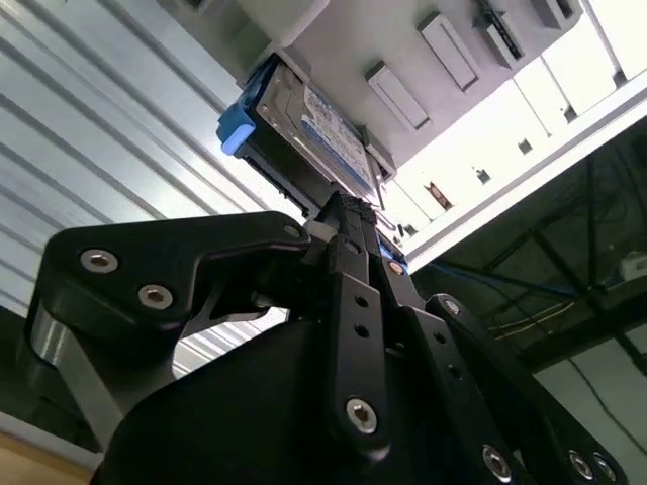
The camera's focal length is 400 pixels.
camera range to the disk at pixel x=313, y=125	21 centimetres
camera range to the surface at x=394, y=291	11 centimetres
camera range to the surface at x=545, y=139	33 centimetres
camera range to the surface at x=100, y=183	35 centimetres
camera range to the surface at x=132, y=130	33 centimetres
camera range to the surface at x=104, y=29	29 centimetres
